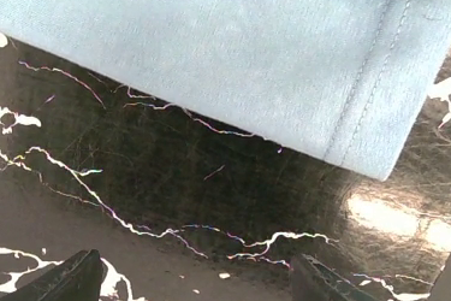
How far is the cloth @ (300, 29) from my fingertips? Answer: From the fingertips, the distance to the cloth @ (300, 29) comes to 9.3 cm.
